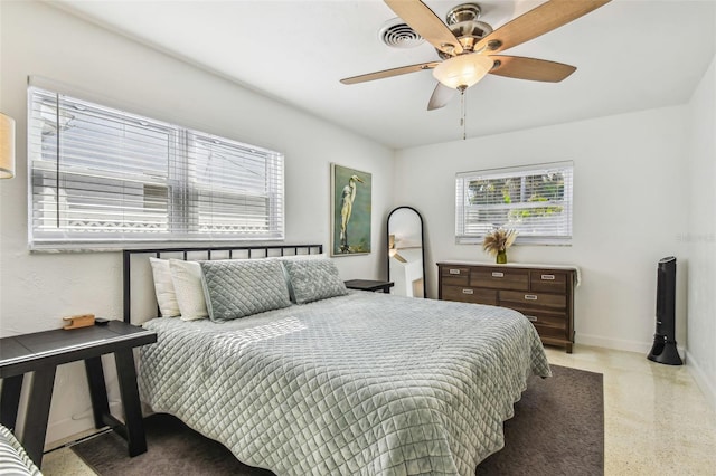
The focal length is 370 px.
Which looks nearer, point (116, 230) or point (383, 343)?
point (383, 343)

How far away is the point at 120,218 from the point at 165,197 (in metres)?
0.33

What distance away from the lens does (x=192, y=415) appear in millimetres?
1896

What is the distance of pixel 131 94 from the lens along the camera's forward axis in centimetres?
235

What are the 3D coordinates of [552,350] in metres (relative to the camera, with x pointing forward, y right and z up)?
(3.71, 1.96, -1.14)

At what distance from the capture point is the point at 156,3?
199 cm

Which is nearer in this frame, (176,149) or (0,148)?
(0,148)

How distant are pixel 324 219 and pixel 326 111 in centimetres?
110

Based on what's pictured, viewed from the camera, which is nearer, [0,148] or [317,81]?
[0,148]

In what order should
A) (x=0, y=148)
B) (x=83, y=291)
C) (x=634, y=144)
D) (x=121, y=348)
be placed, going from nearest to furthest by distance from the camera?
(x=0, y=148)
(x=121, y=348)
(x=83, y=291)
(x=634, y=144)

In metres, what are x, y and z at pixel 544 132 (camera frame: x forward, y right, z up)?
(4.15, 2.10, 1.19)

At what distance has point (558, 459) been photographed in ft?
6.17

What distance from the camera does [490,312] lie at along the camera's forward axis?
2.49m

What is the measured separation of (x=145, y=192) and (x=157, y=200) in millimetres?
86

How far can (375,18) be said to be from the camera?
6.80ft

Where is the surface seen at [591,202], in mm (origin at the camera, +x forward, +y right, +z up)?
(3898, 2473, 374)

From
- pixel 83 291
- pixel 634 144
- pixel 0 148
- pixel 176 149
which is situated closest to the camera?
pixel 0 148

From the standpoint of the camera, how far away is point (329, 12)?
2031mm

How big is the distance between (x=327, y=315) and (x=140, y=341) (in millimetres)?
1067

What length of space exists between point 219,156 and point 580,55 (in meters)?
2.70

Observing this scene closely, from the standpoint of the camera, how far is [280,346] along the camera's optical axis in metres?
1.74

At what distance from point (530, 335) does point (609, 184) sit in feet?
7.61

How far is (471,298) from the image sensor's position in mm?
4137
